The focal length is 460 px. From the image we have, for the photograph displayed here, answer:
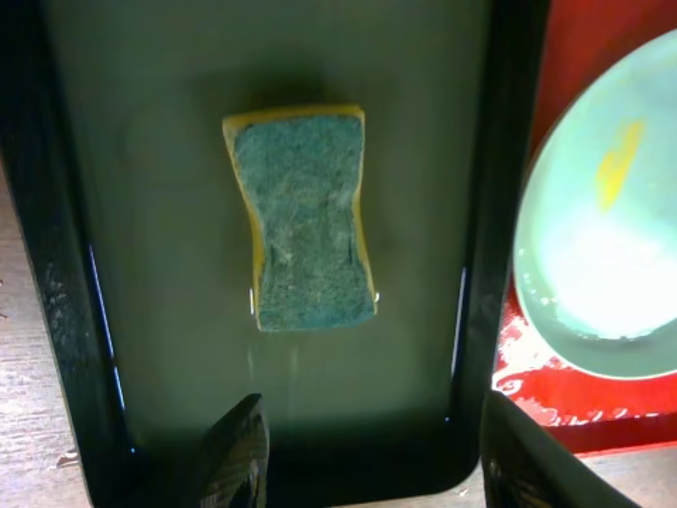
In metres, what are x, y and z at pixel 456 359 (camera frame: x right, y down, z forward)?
(0.066, 0.059, 0.251)

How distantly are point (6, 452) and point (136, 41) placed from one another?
8.52 inches

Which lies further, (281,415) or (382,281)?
(281,415)

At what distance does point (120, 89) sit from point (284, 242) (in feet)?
0.291

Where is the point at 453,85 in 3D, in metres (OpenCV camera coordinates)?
(0.052, -0.075, 0.201)

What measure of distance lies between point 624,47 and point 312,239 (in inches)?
6.69

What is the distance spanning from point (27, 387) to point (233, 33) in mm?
196

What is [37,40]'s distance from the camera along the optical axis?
17.5cm

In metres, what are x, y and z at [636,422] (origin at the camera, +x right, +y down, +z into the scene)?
(0.200, 0.113, 0.289)

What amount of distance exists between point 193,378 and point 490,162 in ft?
0.595

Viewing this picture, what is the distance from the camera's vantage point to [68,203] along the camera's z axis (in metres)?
0.196

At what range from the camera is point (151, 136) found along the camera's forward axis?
0.197 m

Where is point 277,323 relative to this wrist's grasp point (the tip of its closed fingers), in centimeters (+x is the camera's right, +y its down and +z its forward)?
(-3.4, -0.3, 11.3)

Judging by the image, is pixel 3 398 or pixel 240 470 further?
pixel 3 398

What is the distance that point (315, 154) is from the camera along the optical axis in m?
0.180

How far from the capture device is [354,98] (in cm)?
19.9

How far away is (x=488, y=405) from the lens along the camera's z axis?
8.6 centimetres

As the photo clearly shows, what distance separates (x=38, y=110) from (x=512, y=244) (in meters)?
0.194

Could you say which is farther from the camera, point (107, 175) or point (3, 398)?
point (3, 398)

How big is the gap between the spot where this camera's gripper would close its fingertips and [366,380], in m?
0.161

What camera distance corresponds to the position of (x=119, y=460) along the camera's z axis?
23.7 cm

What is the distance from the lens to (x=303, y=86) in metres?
0.196

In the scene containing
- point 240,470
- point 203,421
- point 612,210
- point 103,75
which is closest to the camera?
point 240,470

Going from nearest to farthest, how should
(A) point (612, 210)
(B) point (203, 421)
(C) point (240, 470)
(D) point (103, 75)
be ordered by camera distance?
1. (C) point (240, 470)
2. (D) point (103, 75)
3. (A) point (612, 210)
4. (B) point (203, 421)

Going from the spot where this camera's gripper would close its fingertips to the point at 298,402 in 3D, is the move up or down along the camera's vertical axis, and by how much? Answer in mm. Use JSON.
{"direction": "down", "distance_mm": 48}

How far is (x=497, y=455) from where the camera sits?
0.262 feet

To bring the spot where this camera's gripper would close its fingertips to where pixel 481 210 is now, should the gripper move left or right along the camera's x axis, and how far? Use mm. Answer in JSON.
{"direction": "right", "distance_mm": 62}
